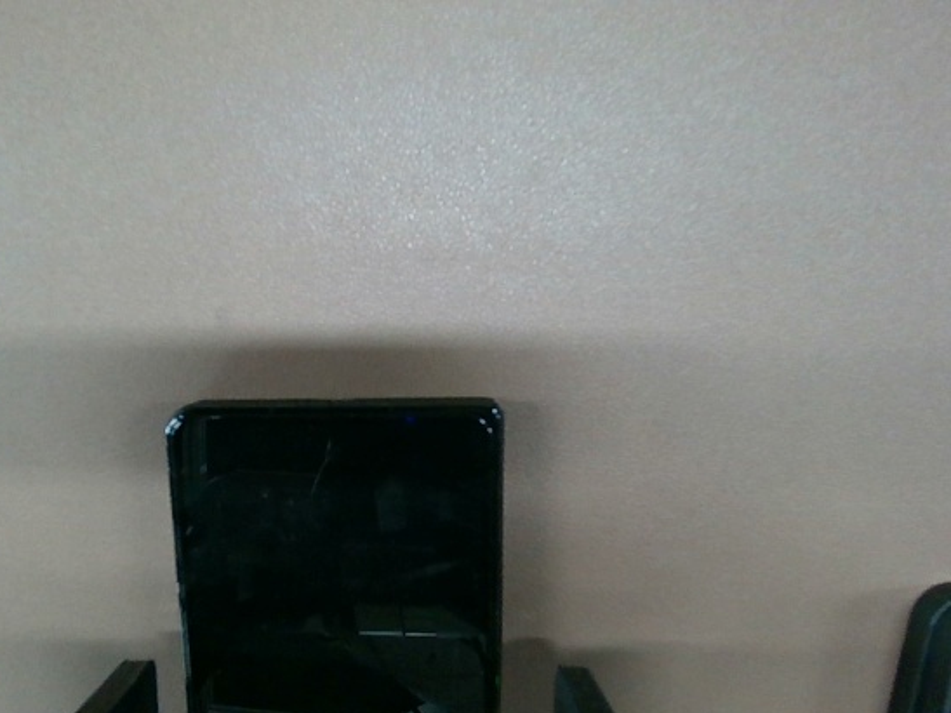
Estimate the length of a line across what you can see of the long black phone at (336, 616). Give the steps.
Physical span ≈ 7.0 cm
Endpoints: (181, 616), (501, 616)
Apparent span = 501 − 181 = 320 px
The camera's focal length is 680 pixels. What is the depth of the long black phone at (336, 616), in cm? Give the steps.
Depth = focal length × physical span / apparent span = 680 × 7.0 / 320 = 14.9 cm
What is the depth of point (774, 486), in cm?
15.0
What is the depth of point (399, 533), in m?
0.142
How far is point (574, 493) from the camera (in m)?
0.151
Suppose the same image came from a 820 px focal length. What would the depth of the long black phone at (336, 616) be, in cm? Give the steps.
Depth = focal length × physical span / apparent span = 820 × 7.0 / 320 = 17.9 cm
